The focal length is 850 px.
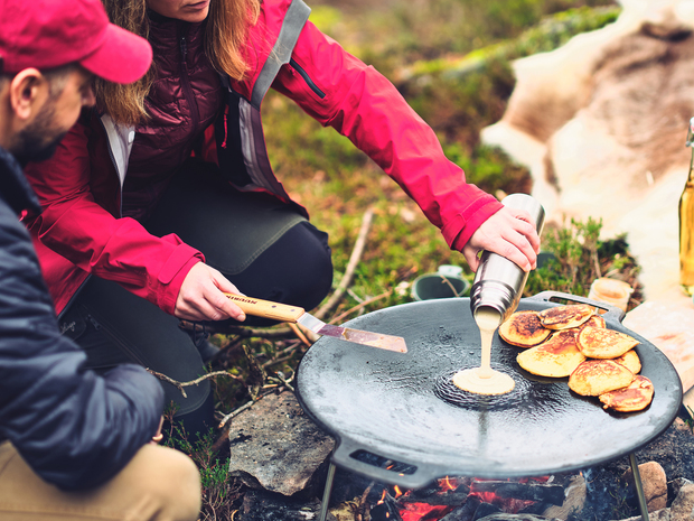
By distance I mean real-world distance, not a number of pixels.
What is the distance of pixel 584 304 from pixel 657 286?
805 millimetres

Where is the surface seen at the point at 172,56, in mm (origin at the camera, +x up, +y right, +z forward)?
(706, -600, 2933)

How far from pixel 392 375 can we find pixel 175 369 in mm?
951

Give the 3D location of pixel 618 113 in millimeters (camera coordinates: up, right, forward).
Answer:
(849, 1573, 4783)

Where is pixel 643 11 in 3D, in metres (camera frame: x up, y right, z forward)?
(1.53, 1.83, 5.05)

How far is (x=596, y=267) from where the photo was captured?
382 centimetres

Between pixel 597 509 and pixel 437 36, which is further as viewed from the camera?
pixel 437 36

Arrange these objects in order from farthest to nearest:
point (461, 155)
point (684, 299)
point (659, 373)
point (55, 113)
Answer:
point (461, 155) > point (684, 299) > point (659, 373) > point (55, 113)

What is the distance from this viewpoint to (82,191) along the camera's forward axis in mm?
2939

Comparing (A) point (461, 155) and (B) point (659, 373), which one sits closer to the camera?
(B) point (659, 373)

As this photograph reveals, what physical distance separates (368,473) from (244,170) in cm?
154

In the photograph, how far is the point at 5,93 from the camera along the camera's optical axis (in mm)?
1913

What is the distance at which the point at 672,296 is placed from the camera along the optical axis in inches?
142

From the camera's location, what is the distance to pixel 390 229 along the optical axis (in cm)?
486

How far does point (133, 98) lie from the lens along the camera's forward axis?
274cm

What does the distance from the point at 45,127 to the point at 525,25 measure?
5232mm

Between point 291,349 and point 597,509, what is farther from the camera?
point 291,349

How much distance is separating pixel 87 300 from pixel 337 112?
1.18m

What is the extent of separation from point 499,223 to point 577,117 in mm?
2554

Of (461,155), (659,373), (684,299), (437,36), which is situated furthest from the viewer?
(437,36)

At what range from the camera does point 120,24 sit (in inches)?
104

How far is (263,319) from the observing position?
3481 millimetres

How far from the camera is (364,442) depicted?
231cm
